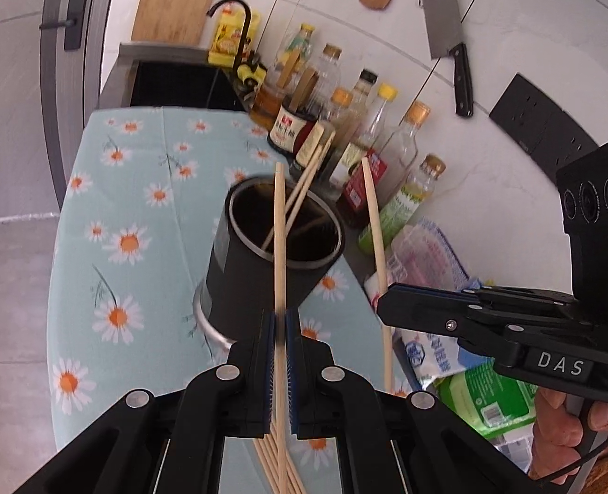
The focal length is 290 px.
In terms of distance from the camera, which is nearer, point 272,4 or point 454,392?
point 454,392

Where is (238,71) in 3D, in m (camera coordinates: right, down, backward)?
(-0.211, -0.589, -0.828)

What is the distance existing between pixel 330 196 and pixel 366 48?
340 millimetres

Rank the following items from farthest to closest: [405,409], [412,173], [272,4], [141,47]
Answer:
[272,4], [141,47], [412,173], [405,409]

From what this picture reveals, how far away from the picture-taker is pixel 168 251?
349mm

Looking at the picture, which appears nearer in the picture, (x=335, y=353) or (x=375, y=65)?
(x=335, y=353)

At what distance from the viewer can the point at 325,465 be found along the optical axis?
0.838ft

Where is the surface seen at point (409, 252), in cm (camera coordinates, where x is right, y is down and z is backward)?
(14.8, 0.8, -38.7)

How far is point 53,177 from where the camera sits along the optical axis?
3.119 feet

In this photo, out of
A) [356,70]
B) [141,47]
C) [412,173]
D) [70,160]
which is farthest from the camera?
[70,160]

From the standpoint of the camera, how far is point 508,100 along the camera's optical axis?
0.953 ft

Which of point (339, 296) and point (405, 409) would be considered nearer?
point (405, 409)

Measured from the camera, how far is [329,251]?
253 millimetres

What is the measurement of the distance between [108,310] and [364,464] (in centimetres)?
32.0

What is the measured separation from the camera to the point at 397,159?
42.9cm

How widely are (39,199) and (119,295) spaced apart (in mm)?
1336

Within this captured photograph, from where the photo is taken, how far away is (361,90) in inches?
18.45

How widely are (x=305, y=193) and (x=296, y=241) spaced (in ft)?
0.167

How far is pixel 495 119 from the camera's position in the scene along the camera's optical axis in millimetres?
316

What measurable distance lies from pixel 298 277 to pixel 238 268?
0.046 m

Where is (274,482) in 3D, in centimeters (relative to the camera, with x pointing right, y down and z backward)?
(-2.5, 24.0, -22.1)

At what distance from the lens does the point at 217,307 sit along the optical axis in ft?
0.889

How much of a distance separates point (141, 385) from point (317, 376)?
25.2 cm
